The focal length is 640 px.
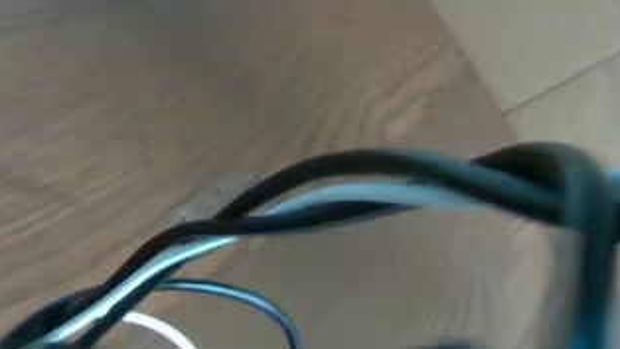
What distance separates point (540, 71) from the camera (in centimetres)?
79.0

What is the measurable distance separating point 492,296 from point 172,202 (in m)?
0.357

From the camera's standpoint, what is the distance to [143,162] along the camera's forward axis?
0.401 metres

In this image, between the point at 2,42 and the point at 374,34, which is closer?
the point at 2,42

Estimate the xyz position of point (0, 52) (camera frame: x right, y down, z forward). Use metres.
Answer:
(-0.182, -0.072, 0.360)

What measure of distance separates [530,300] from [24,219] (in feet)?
1.719

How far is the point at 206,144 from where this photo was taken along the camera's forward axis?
44.8 centimetres

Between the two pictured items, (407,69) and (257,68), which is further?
(407,69)

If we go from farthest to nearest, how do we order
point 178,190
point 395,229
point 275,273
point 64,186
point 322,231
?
point 395,229 → point 322,231 → point 275,273 → point 178,190 → point 64,186

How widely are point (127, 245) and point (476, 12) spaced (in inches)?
22.99

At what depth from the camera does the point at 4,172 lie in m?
0.333

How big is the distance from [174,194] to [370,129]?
0.246 meters

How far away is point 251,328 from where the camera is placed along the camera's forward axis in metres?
0.411

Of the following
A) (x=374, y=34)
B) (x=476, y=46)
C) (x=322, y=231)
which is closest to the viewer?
(x=322, y=231)

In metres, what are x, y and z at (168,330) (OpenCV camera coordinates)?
(-0.082, 0.090, 0.367)

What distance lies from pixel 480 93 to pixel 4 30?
23.36 inches

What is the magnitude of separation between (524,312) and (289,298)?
1.037 feet

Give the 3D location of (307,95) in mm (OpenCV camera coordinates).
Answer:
(-4, -69, 556)

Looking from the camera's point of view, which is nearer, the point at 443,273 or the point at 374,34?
the point at 443,273

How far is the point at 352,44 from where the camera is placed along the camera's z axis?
648 mm

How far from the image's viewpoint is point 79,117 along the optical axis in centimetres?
38.2

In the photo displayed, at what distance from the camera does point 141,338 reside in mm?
352

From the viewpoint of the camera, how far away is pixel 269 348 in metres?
0.415
